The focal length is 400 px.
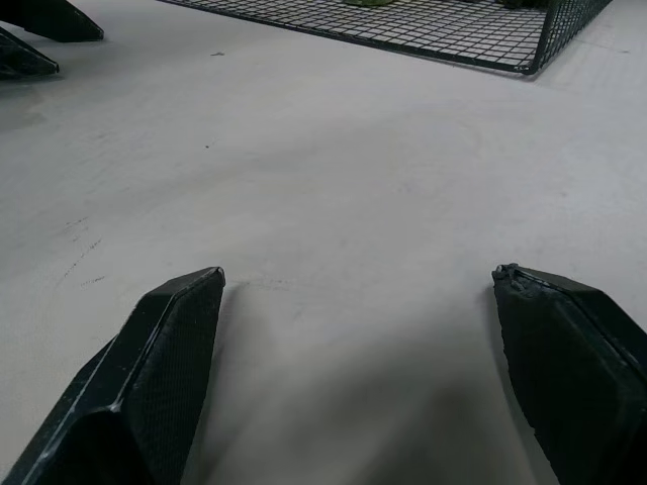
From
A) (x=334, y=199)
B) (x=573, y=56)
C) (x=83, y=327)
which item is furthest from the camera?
(x=573, y=56)

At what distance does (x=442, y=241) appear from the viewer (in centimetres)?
12.3

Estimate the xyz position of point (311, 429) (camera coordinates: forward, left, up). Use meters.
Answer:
(0.085, 0.001, -0.040)

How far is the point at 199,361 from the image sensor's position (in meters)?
0.079

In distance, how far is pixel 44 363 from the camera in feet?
0.318

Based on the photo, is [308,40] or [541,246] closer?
[541,246]

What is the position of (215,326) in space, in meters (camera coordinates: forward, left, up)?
(0.095, 0.024, -0.020)

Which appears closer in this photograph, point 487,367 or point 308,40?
point 487,367

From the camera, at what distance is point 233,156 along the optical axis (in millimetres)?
166

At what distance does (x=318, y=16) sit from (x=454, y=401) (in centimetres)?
34.3

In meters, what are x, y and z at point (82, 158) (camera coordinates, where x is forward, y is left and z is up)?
(0.172, 0.102, 0.037)

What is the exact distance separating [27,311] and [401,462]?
10.5cm

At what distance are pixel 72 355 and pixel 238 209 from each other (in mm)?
66

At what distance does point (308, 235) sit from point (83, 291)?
2.69 inches

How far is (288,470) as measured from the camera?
0.259 feet

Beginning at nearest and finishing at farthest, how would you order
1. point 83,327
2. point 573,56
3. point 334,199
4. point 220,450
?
point 220,450
point 83,327
point 334,199
point 573,56

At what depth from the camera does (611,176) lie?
0.147 metres

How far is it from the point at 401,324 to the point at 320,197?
0.190ft

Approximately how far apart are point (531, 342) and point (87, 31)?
36.4cm

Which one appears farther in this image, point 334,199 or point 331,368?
point 334,199

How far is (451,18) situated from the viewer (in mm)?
322

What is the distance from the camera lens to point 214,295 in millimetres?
90

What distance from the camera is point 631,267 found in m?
0.113
